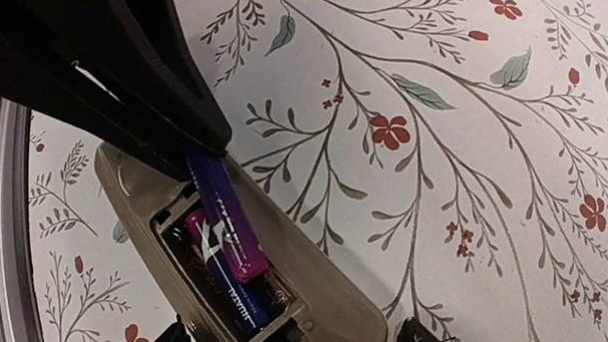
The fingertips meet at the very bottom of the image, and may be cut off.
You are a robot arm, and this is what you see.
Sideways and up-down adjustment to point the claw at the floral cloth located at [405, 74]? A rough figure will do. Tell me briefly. Jog 5 cm to the right and 6 cm up.
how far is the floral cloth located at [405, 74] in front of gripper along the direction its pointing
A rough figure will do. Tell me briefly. Still 7 cm.
